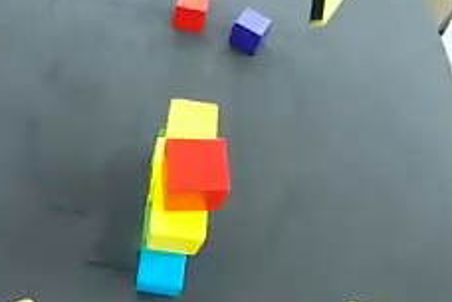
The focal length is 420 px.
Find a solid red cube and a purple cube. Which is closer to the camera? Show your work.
Solid red cube: at (197, 165), depth ≈ 21.4 cm
Purple cube: at (250, 28), depth ≈ 39.3 cm
Depths: 21.4 < 39.3
Closer: solid red cube
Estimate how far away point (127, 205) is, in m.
0.32
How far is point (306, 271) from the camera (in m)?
0.32
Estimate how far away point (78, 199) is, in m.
0.32
